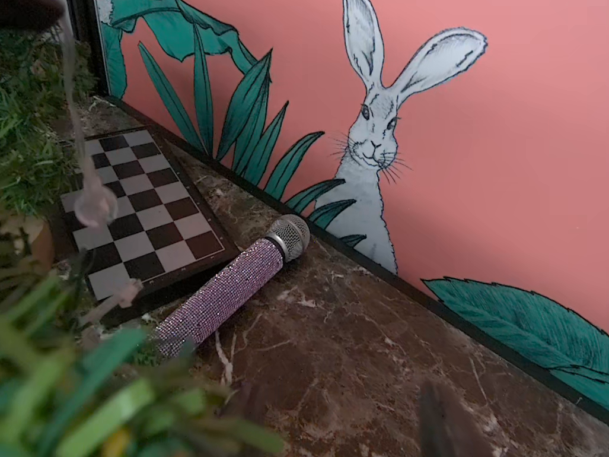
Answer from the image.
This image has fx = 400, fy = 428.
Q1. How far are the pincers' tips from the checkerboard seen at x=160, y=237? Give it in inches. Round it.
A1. 16 in

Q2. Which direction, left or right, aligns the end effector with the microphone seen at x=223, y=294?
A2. Left

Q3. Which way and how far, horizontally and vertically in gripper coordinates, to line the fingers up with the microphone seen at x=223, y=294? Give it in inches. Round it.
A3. Left by 4 in, then down by 7 in

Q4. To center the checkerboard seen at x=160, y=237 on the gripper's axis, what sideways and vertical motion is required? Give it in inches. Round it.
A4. Left by 8 in, then down by 6 in

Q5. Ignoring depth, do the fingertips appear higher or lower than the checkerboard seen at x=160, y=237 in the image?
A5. Lower

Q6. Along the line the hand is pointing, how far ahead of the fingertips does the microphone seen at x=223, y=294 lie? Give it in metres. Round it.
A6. 0.24 m

